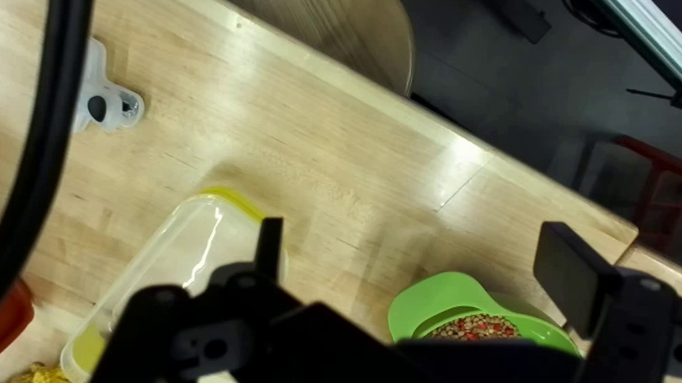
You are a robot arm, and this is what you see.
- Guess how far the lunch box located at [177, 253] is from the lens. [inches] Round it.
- 18 inches
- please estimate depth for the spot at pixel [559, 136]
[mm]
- 1465 millimeters
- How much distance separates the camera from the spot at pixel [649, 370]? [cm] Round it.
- 8 centimeters
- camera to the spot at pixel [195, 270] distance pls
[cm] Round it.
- 47 centimeters
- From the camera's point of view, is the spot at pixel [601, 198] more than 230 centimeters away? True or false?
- false
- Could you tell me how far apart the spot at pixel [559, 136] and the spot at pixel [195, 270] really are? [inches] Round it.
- 52 inches
